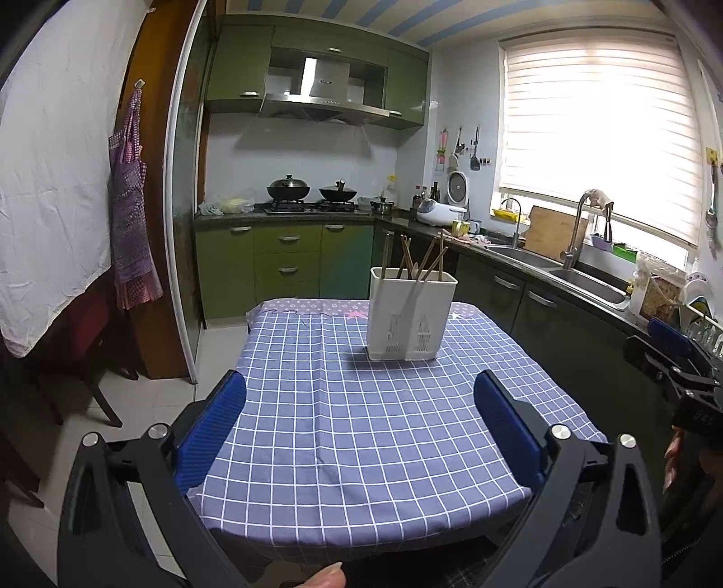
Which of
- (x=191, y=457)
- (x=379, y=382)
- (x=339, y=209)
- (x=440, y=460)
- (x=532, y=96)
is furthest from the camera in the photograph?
(x=339, y=209)

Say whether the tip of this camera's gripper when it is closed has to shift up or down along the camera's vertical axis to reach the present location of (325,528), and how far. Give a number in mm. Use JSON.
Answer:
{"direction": "down", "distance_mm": 198}

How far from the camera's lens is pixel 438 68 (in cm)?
176.5

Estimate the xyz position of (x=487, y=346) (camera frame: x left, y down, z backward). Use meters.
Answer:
(-0.286, 0.112, -0.566)

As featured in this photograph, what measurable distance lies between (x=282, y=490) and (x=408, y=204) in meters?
2.420

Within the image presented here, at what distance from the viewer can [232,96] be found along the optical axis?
1384 mm

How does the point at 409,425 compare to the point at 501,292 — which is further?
the point at 501,292

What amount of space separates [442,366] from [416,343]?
2.71 inches

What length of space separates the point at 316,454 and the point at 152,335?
1.342 m

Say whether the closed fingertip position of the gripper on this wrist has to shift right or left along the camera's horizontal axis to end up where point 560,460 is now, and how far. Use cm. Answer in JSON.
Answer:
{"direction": "right", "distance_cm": 5.6}

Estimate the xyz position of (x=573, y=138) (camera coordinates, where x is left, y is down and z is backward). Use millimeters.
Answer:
(-1229, -904, -1033)

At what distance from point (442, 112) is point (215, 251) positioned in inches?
81.87

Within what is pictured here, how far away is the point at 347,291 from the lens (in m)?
2.172

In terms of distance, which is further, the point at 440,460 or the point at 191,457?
the point at 440,460

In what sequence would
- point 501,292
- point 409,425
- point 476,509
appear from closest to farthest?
point 476,509 → point 409,425 → point 501,292

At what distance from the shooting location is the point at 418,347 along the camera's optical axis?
0.495 m

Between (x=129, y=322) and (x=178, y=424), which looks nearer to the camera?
(x=178, y=424)

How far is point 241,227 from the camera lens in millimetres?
1656

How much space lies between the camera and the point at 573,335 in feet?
2.442

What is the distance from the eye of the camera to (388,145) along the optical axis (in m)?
2.370

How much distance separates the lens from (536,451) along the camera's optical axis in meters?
0.061

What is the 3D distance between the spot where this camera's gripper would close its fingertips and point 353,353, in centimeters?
39.3

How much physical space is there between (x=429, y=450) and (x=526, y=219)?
5.199 ft

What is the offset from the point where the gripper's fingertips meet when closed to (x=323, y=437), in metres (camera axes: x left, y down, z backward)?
(0.045, 0.146, -0.193)

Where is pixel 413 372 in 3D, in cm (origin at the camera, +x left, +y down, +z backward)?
(-9.6, 13.3, -47.3)

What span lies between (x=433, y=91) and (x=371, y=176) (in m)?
1.012

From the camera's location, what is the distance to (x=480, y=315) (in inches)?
28.15
